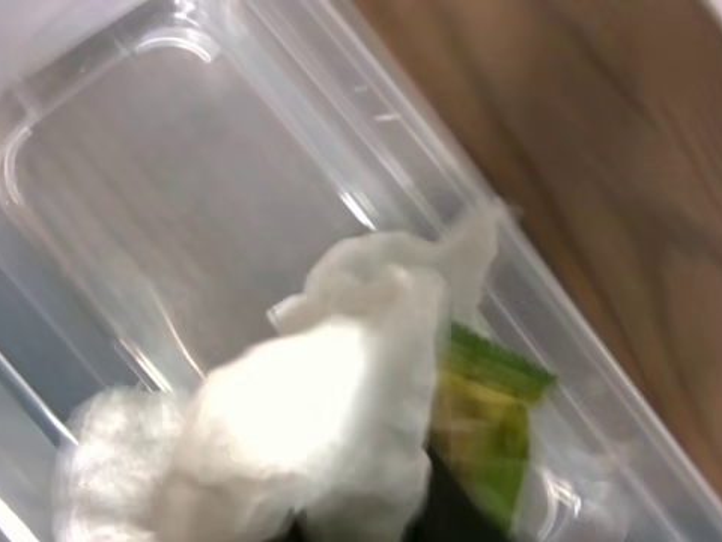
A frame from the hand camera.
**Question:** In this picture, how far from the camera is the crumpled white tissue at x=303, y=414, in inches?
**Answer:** 3.0 inches.

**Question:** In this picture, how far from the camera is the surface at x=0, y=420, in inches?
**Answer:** 7.9 inches.

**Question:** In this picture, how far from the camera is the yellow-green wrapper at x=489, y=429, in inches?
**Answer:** 7.1 inches.

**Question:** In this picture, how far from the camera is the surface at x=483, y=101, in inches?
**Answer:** 9.1 inches.

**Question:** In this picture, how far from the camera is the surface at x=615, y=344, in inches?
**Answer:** 9.3 inches.

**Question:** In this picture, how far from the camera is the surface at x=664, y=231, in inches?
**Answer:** 9.5 inches.

